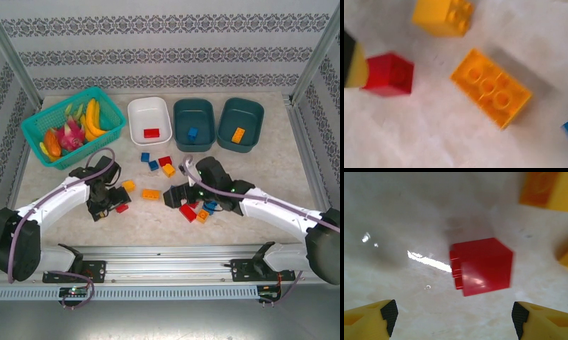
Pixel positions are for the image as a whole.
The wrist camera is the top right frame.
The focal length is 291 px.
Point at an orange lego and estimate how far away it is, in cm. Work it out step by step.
Position in the image: (491, 88)
Edges: (474, 103), (505, 71)
Apparent span = √((505 - 474)² + (103 - 71)²) = 45 px
Physical span ≈ 3.2 cm
Depth = focal length × physical span / apparent span = 291 × 3.2 / 45 = 20.7 cm
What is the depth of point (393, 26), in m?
0.316
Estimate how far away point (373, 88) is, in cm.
26.5
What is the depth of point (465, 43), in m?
0.258
